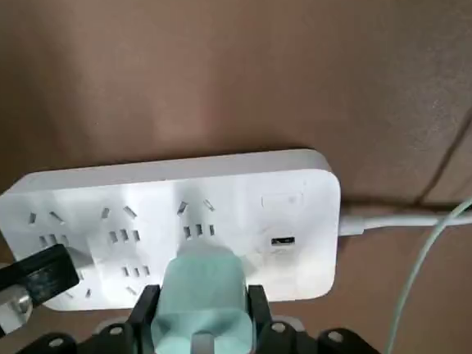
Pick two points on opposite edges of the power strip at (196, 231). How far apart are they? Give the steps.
Real size ≈ 18.1 cm
Edge pixels: (9, 246), (338, 221)
Size in the image = √((338 − 9)² + (246 − 221)²) = 330 px
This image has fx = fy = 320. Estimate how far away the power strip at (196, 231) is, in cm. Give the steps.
Depth = focal length × real size ÷ size in the image = 320 × 18.1 ÷ 330 = 17.6 cm
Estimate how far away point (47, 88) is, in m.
0.162
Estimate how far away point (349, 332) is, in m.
0.101
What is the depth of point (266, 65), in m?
0.157
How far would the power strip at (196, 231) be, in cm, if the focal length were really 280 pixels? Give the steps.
Depth = focal length × real size ÷ size in the image = 280 × 18.1 ÷ 330 = 15.4 cm
